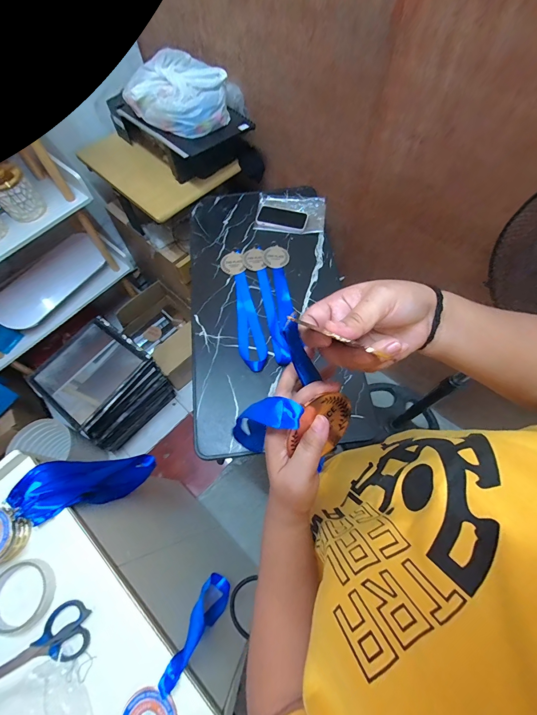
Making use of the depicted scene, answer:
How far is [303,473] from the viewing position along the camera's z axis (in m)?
0.267

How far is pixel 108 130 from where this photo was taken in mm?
1241

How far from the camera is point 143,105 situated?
0.909 metres

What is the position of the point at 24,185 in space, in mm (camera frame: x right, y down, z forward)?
(-695, -491, 905)

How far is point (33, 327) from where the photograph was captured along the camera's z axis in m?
1.155

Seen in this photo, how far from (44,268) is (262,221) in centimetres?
99.7

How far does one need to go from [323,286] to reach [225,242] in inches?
13.01

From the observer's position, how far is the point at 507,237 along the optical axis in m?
0.693

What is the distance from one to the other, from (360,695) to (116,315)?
1.485 metres

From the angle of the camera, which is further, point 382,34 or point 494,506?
point 382,34

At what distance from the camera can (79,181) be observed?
0.986m

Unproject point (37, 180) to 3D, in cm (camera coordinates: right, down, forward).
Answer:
(-75.3, -57.9, 103.5)

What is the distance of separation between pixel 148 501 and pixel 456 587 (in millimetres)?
858

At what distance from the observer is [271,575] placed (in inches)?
12.16

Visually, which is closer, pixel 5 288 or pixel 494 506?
pixel 494 506

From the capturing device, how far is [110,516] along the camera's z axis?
67.7 centimetres

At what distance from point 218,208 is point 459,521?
101.4cm

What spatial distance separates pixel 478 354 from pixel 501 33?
0.667 meters

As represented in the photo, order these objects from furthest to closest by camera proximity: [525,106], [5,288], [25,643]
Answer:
[5,288]
[525,106]
[25,643]

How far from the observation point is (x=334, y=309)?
276mm

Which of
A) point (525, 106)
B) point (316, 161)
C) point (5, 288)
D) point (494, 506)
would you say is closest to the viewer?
point (494, 506)

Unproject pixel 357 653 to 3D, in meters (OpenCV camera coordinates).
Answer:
(0.055, 0.183, 0.196)
